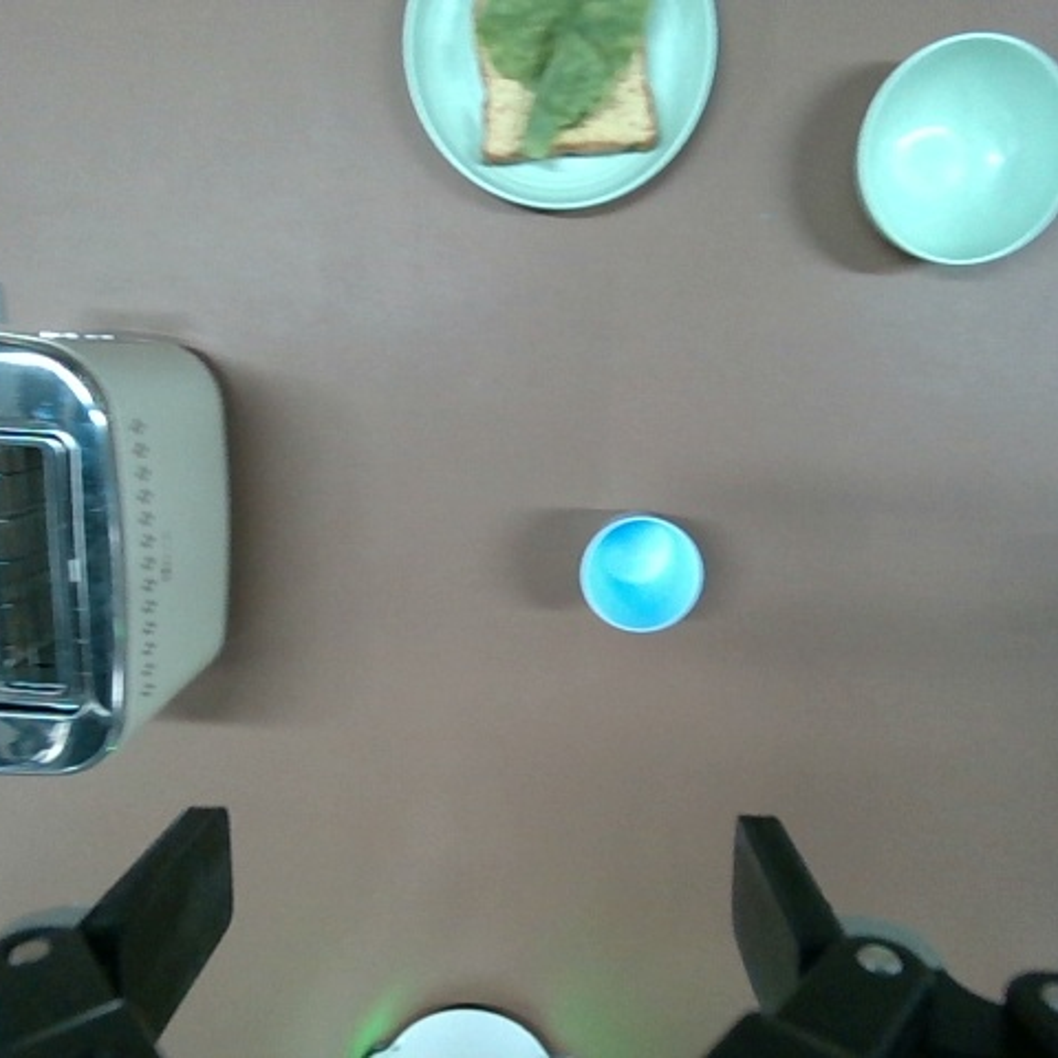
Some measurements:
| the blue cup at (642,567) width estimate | 8.7cm. |
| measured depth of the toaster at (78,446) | 45.3cm. |
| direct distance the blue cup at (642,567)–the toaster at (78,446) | 37.5cm. |
